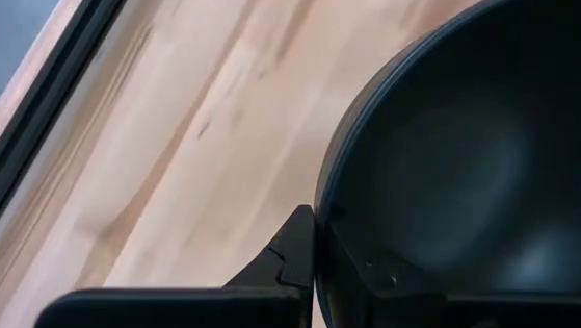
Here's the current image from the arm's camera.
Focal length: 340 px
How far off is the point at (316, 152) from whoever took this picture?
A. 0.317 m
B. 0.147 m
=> A
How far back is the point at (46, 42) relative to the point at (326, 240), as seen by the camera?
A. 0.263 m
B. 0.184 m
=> B
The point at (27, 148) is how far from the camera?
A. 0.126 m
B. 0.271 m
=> B
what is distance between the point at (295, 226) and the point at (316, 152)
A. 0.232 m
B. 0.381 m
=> A
